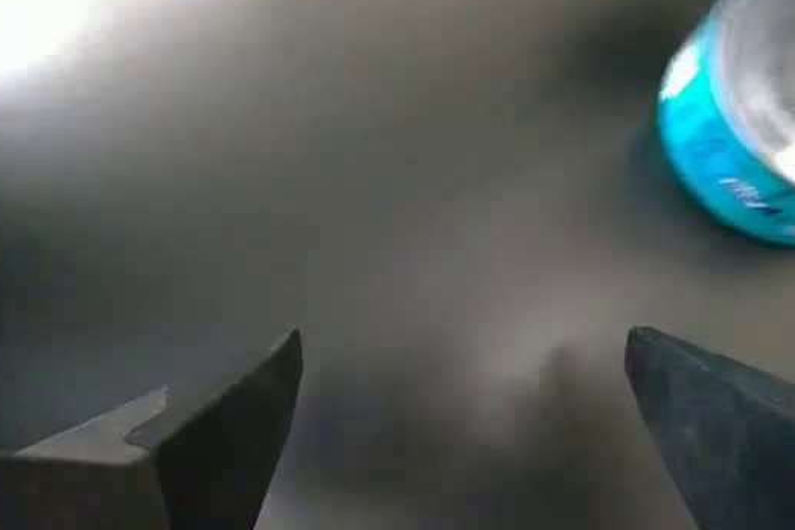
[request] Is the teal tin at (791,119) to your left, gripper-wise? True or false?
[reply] False
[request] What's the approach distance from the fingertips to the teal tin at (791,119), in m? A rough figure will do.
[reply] 0.03
